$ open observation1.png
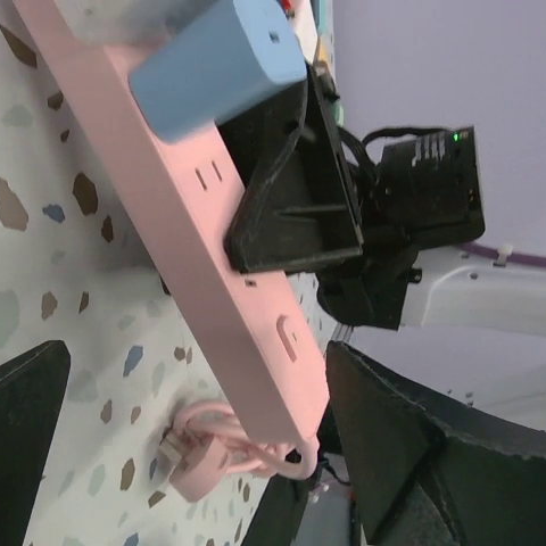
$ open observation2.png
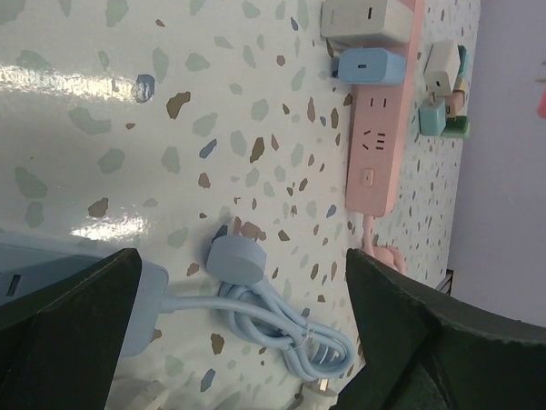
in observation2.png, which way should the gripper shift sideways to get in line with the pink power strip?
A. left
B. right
B
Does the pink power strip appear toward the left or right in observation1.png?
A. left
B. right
A
